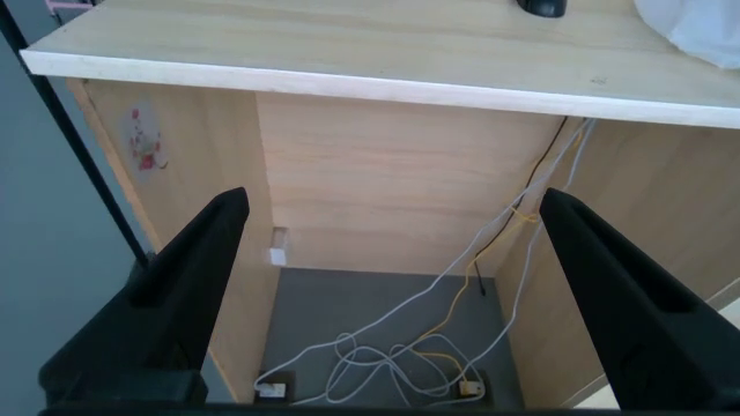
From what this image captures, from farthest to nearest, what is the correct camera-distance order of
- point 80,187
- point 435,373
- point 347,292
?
1. point 80,187
2. point 347,292
3. point 435,373

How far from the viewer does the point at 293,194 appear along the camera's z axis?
1.086 m

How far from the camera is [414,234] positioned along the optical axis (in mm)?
1205

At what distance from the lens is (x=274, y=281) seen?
1.231m

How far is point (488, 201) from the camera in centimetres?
110.5

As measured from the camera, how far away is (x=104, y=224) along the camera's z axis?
1377 millimetres

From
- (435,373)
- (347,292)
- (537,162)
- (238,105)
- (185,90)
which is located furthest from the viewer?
(347,292)

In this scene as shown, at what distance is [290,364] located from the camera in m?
1.129

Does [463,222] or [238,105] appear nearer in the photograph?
[238,105]

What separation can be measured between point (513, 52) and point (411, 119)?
558mm

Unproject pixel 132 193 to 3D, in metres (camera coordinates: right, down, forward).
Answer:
(-0.266, -0.022, 0.426)

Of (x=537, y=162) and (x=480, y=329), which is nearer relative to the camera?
(x=537, y=162)

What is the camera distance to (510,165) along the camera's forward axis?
3.315ft

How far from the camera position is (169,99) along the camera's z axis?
1.591 feet

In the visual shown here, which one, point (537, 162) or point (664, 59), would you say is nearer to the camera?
point (664, 59)

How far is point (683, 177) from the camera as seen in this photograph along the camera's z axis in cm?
64.2

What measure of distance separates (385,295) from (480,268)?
33.7 cm

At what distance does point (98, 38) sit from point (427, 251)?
1071 mm

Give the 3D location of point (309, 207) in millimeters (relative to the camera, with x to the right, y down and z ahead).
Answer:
(-178, -17, 1121)

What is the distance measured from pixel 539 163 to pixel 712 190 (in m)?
0.424

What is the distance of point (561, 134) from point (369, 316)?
30.14 inches

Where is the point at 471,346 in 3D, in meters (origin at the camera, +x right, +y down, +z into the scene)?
(0.315, 0.416, 1.199)

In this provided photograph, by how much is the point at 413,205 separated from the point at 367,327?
416 mm
